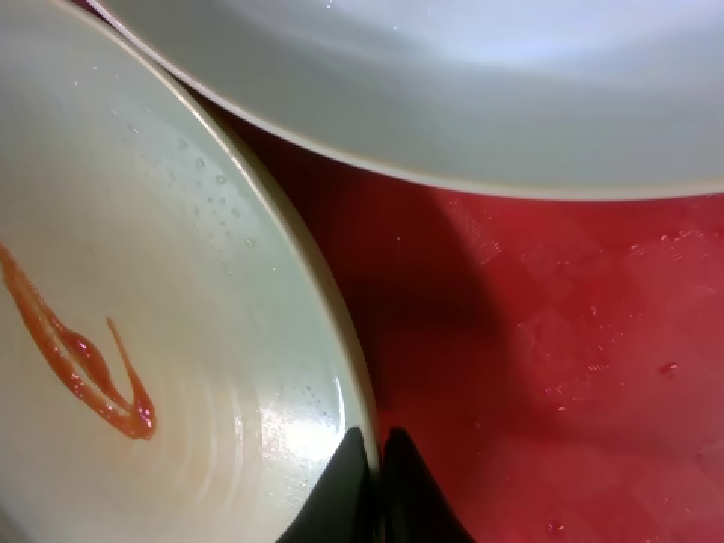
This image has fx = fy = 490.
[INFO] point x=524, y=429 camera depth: 96 mm
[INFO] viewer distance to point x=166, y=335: 118 mm
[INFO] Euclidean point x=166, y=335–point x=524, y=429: 83 mm
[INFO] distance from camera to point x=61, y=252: 123 mm
